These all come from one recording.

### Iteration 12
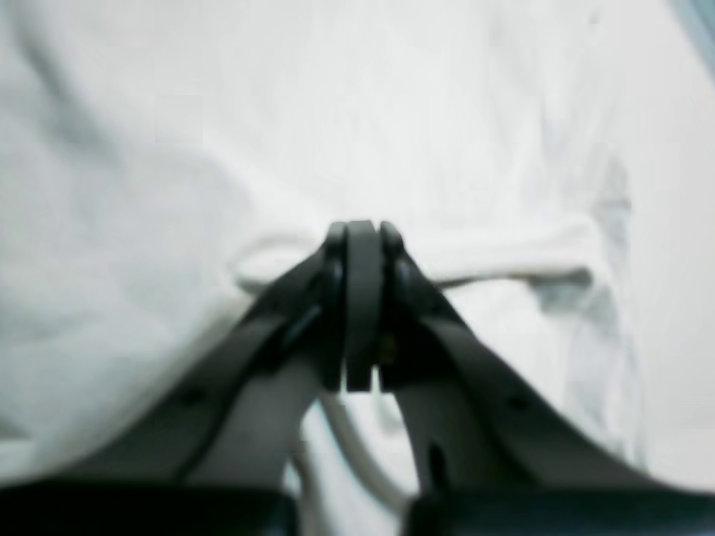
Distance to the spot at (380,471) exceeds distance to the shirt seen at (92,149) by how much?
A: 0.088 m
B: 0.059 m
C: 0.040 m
C
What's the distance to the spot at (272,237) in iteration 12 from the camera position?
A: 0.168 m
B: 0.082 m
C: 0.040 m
A

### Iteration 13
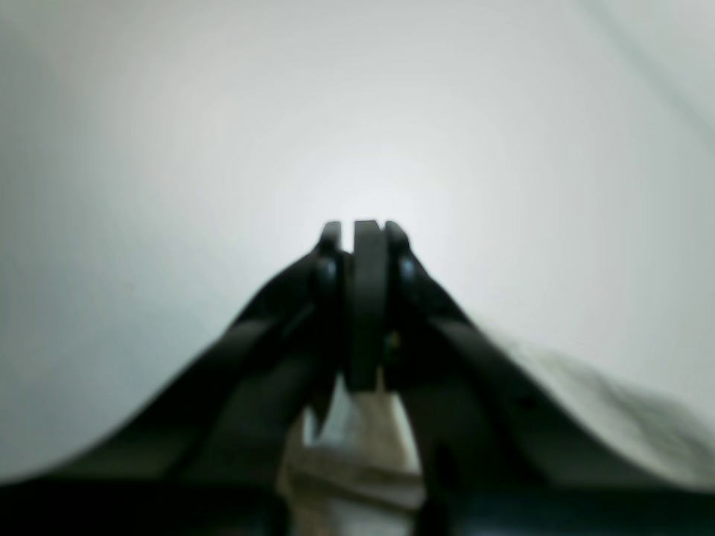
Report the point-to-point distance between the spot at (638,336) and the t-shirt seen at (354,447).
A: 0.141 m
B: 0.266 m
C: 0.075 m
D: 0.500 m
A
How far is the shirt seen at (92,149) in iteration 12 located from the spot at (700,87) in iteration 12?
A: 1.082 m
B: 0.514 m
B
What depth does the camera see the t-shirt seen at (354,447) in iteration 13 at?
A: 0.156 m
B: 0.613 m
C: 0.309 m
A

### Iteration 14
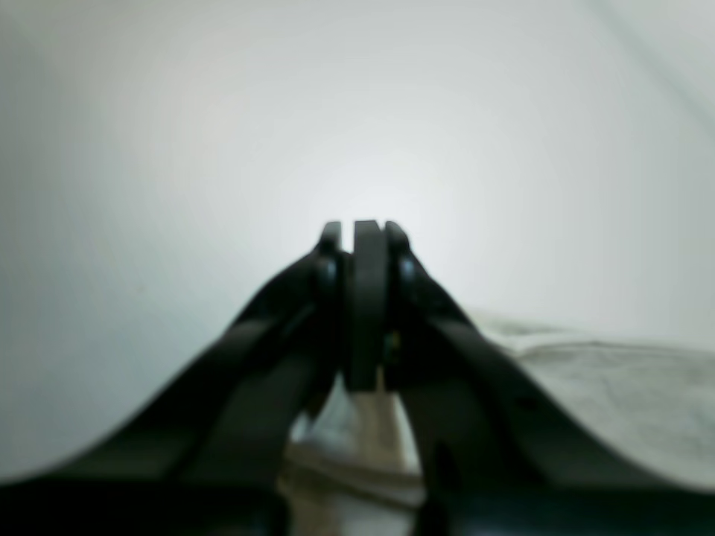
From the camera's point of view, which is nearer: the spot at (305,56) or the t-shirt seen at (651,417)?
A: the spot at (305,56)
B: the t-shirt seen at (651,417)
B
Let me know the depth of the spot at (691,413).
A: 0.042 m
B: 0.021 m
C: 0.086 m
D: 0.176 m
D
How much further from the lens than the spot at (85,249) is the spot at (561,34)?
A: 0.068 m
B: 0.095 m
A
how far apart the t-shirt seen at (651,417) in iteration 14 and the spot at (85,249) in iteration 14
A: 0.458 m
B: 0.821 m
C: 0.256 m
C

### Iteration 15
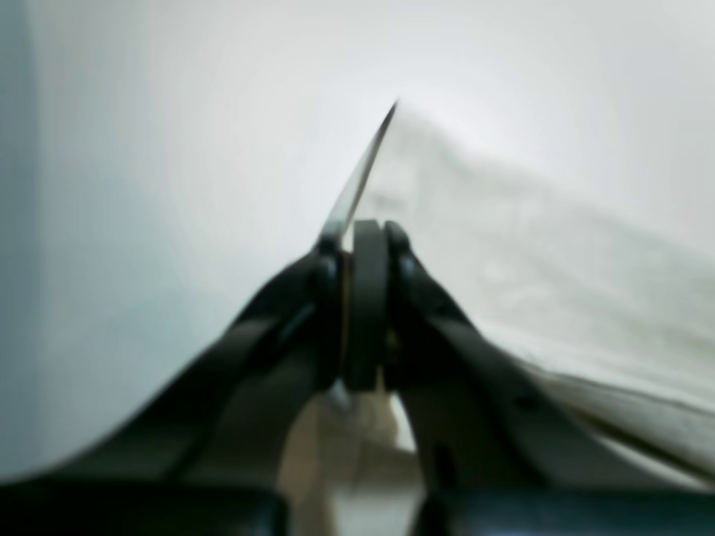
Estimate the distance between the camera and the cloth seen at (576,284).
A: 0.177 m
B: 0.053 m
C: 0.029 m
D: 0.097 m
A
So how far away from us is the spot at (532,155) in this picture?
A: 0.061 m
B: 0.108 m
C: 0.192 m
C
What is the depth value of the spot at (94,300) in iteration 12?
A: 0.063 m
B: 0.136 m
B
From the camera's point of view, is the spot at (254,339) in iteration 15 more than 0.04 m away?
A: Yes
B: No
A
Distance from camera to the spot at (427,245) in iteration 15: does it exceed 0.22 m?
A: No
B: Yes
A
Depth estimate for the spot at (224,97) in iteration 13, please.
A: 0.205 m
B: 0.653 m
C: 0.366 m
A
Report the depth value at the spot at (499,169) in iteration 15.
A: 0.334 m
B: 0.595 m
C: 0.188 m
C
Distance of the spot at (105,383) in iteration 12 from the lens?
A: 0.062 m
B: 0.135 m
B
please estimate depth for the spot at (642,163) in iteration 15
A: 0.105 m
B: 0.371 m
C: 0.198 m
C
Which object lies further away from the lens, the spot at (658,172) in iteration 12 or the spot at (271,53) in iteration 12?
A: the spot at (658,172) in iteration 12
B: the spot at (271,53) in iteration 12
A
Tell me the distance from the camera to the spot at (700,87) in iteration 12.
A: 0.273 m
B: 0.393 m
B
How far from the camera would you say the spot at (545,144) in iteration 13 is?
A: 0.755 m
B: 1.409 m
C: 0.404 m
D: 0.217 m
D
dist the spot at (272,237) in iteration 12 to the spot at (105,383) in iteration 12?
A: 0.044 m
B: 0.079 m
B
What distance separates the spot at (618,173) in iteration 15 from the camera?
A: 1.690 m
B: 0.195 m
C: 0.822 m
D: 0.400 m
B
